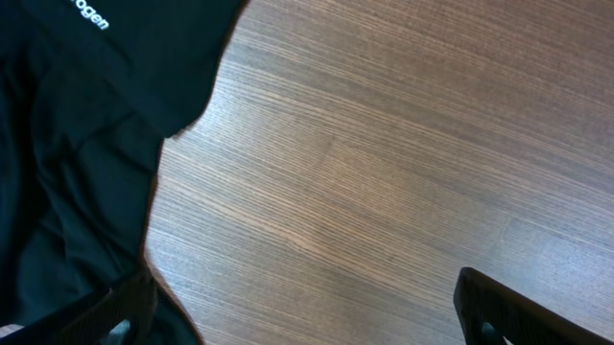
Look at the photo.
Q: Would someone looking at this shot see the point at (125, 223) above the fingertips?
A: yes
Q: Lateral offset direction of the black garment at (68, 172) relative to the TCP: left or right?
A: left
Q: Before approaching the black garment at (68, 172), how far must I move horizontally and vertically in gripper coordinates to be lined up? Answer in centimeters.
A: left by 18.9, down by 3.6
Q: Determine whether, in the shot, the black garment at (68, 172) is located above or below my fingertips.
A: above
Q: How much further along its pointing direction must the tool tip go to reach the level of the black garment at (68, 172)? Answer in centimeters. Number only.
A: 14.9
